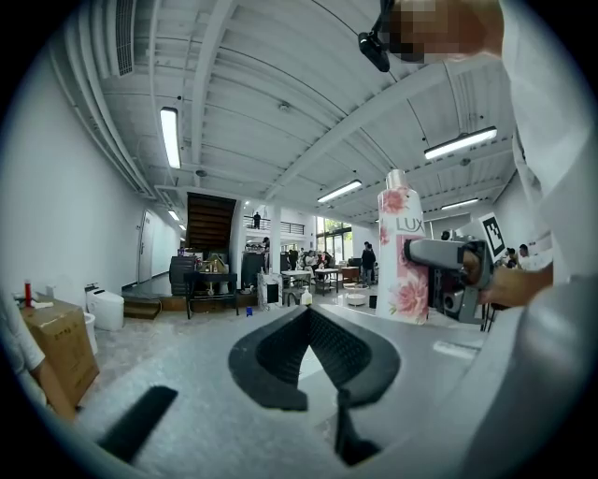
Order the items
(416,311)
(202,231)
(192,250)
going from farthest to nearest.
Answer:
(202,231)
(192,250)
(416,311)

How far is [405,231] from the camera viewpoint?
14.5 centimetres

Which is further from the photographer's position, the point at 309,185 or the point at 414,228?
the point at 309,185

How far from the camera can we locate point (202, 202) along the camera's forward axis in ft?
10.870

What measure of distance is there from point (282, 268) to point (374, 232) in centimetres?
407.0

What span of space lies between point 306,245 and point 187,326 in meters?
4.846

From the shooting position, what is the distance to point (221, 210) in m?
3.823

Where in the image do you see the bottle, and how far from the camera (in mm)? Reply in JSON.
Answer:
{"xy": [399, 256], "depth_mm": 143}

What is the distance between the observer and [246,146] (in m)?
1.959

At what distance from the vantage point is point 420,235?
138 mm

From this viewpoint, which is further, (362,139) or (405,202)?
(362,139)

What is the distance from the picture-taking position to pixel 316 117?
1479 millimetres

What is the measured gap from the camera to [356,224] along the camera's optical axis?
5582 mm

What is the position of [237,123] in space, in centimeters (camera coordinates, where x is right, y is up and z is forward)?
(-83.8, 153.0, 148.7)

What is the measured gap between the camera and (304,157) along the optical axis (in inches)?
86.46

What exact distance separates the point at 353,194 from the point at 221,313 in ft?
14.016

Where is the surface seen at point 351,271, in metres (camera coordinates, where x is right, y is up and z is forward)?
(2.049, -1.382, 5.352)

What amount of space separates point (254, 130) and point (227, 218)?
303.9cm
